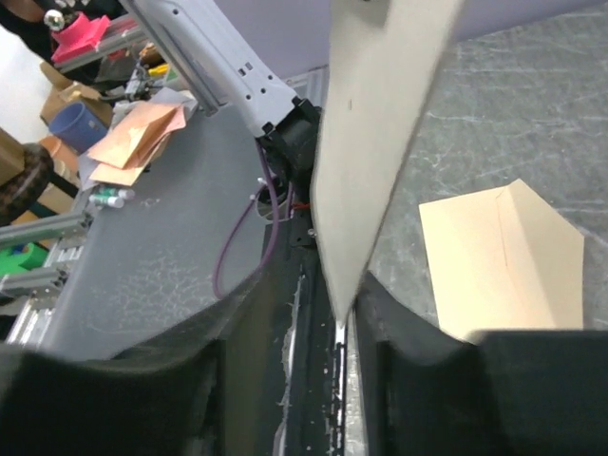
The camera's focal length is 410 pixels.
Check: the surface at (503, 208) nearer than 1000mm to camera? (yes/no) Yes.
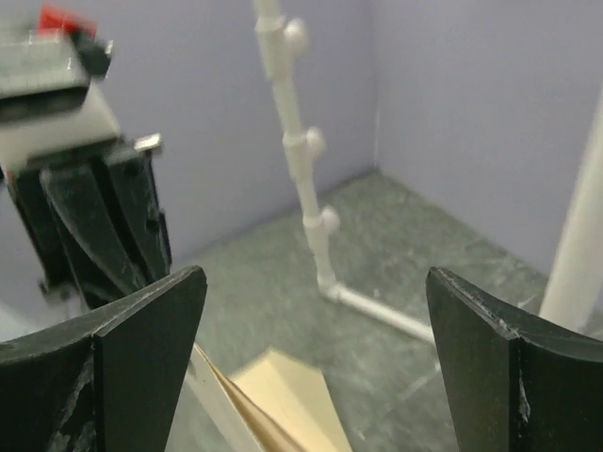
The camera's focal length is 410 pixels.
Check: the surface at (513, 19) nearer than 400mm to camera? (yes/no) No.
